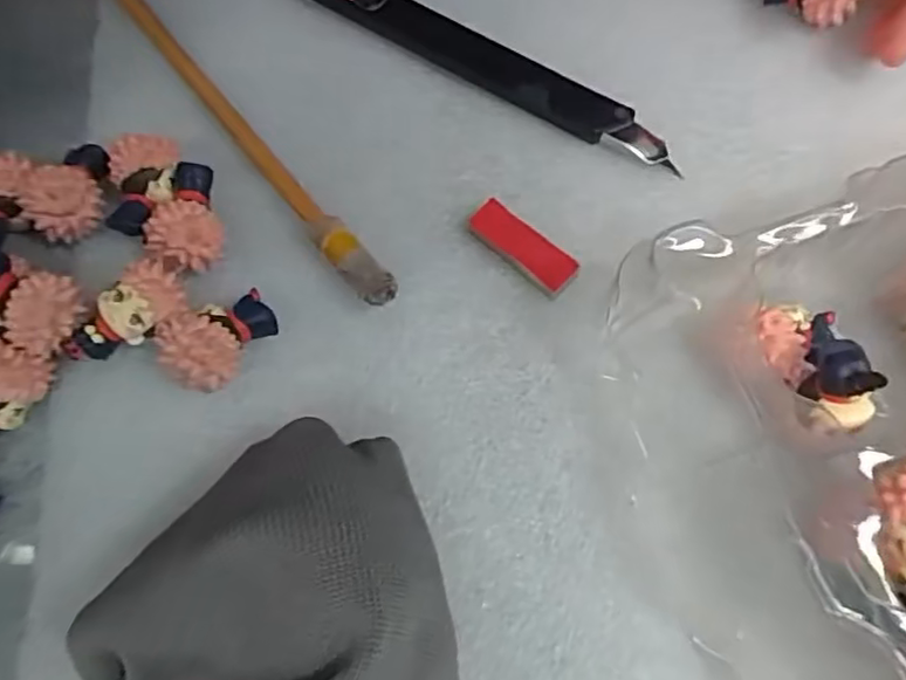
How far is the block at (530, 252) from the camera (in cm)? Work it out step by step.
Edge pixels: (476, 209), (570, 283)
Real span ≈ 3.4 cm
Span in pixels = √((570 - 476)² + (283 - 209)²) = 120 px
Focal length ≈ 700 px
Depth = focal length · real span / span in pixels = 700 · 3.4 / 120 = 19.8 cm
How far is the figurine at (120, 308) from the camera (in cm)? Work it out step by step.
Edge pixels: (71, 355), (174, 272)
Real span ≈ 3.4 cm
Span in pixels = √((174 - 71)² + (355 - 272)²) = 132 px
Depth = focal length · real span / span in pixels = 700 · 3.4 / 132 = 18.0 cm
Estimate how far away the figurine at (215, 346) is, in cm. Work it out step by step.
Edge pixels: (159, 362), (278, 321)
Real span ≈ 3.2 cm
Span in pixels = √((278 - 159)² + (362 - 321)²) = 126 px
Depth = focal length · real span / span in pixels = 700 · 3.2 / 126 = 17.8 cm
